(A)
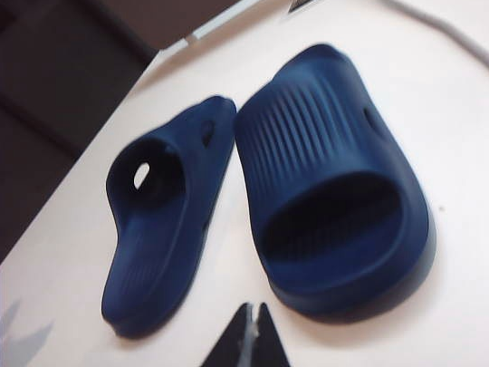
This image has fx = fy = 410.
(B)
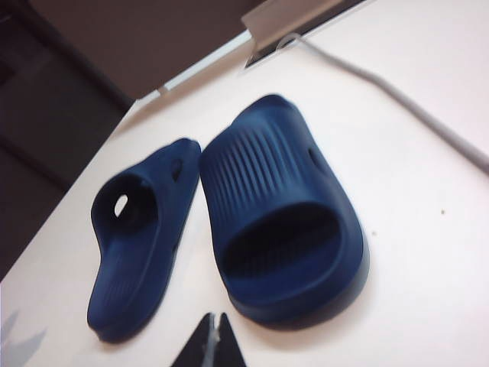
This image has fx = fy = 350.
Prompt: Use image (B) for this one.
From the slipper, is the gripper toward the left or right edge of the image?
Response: right

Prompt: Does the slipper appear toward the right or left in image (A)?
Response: left

